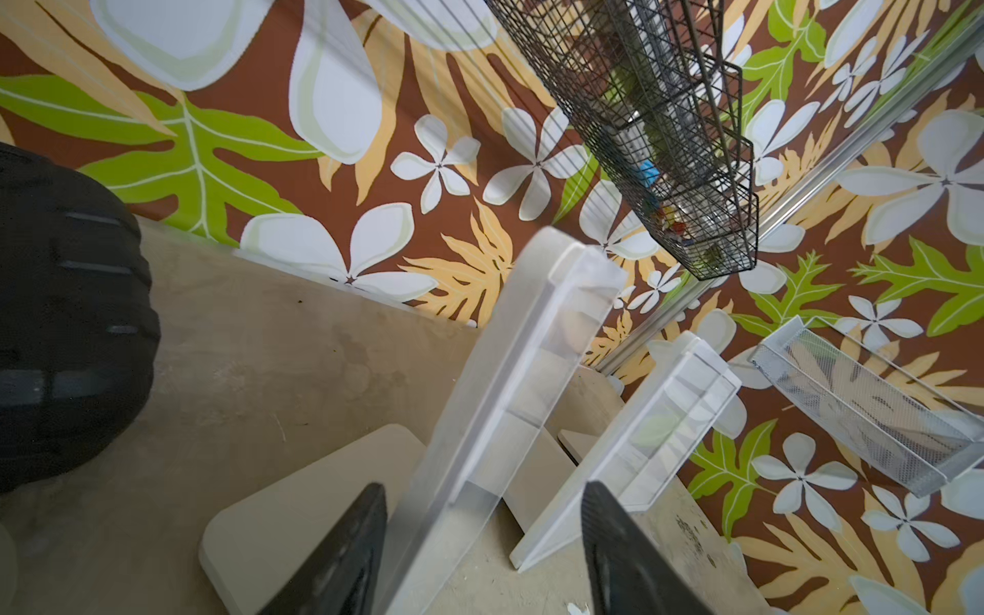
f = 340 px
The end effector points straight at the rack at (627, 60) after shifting 147 mm right and 140 mm up.
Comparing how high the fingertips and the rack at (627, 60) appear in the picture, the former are lower.
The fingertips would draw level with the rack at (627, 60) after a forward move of 377 mm.
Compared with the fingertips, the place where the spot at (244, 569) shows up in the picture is lower.
